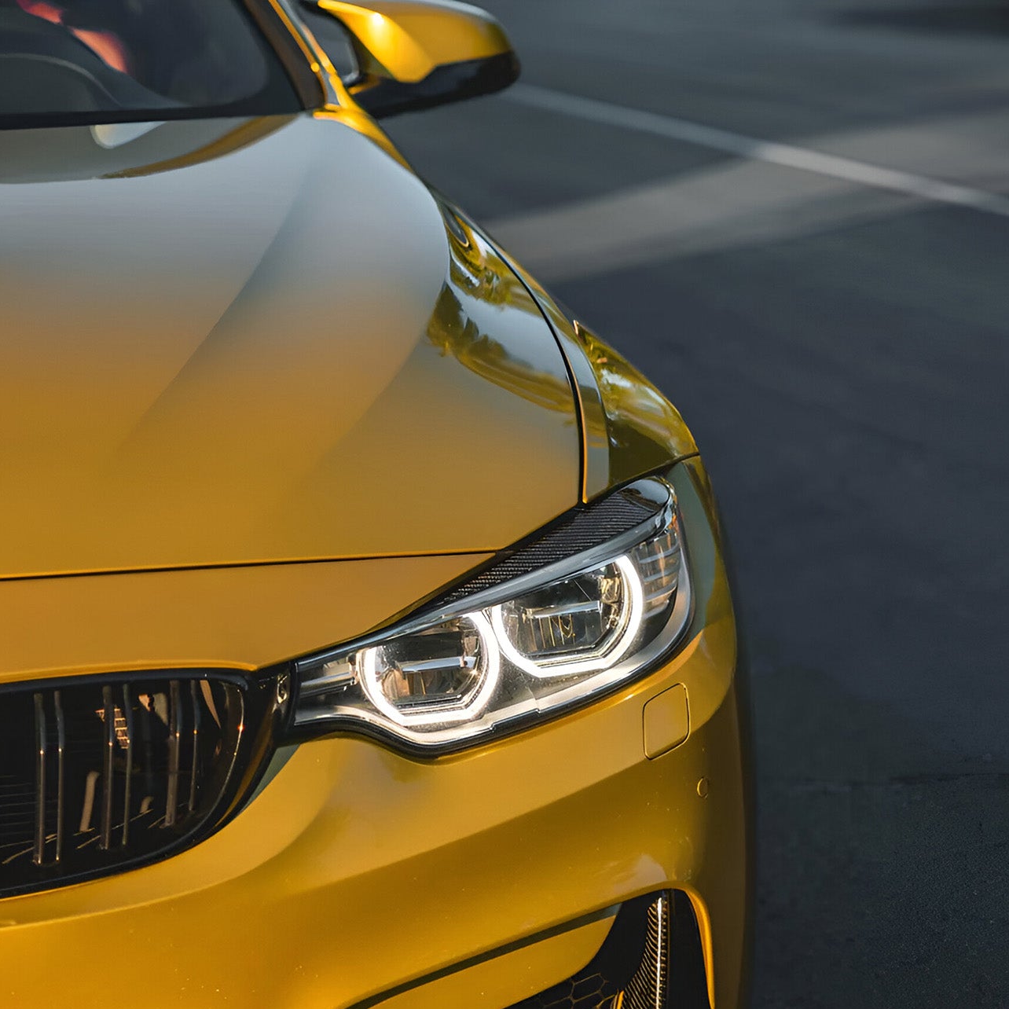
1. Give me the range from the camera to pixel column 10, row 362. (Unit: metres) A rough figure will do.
2.8 m
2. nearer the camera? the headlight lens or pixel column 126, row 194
the headlight lens
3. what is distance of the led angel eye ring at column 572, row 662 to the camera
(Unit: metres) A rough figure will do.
2.6 m
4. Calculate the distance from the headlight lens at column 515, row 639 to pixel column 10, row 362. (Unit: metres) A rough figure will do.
0.7 m
